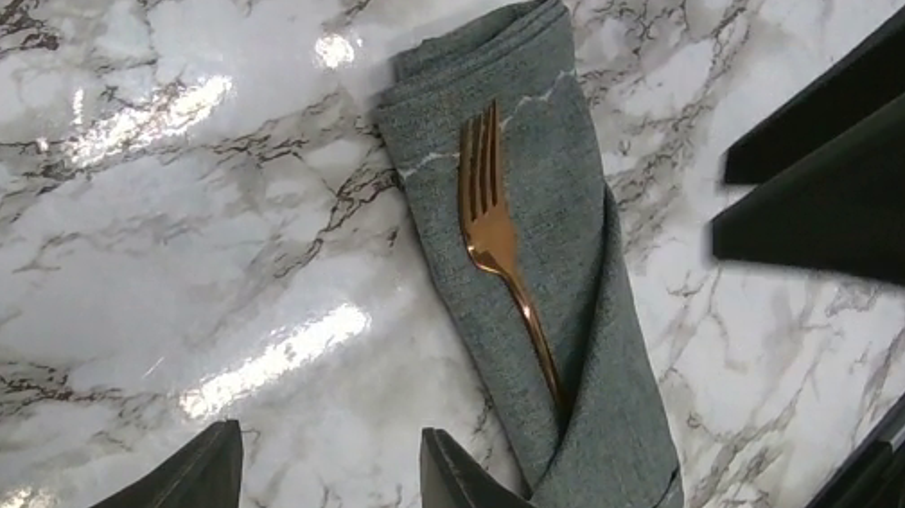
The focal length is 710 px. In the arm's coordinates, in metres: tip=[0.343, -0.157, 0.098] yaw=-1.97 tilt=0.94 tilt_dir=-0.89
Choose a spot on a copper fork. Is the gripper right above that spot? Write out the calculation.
Copper fork: at (485, 214)
Going straight down, the gripper lands at: (194, 400)
Gap right in the picture ≈ 0.103 m
Gap up in the picture ≈ 0.061 m
Picture right, in the arm's axes = (cos(yaw), sin(yaw)) = (cos(-1.97), sin(-1.97)) = (-0.389, -0.921)
Picture up, in the arm's axes = (-sin(yaw), cos(yaw)) = (0.921, -0.389)
Move = gap right × picture right + gap up × picture up = 0.103 × (-0.389, -0.921) + 0.061 × (0.921, -0.389) = (0.016, -0.119) m
Goal = tip + move = (0.343, -0.157) + (0.016, -0.119) = (0.359, -0.276) m
Distance to move = √(0.016² + (-0.119)²) = 0.120 m
Lined up (within 0.02 m)? 0.120 ≥ 0.02, so no
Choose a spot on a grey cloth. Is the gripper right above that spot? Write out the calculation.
Grey cloth: at (606, 474)
Going straight down, the gripper lands at: (194, 400)
Gap right in the picture ≈ 0.169 m
Gap up in the picture ≈ -0.044 m
Picture right, in the arm's axes = (cos(yaw), sin(yaw)) = (cos(-1.97), sin(-1.97)) = (-0.389, -0.921)
Picture up, in the arm's axes = (-sin(yaw), cos(yaw)) = (0.921, -0.389)
Move = gap right × picture right + gap up × picture up = 0.169 × (-0.389, -0.921) + (-0.044) × (0.921, -0.389) = (-0.106, -0.139) m
Goal = tip + move = (0.343, -0.157) + (-0.106, -0.139) = (0.237, -0.296) m
Distance to move = √((-0.106)² + (-0.139)²) = 0.175 m
Lined up (within 0.02 m)? 0.175 ≥ 0.02, so no
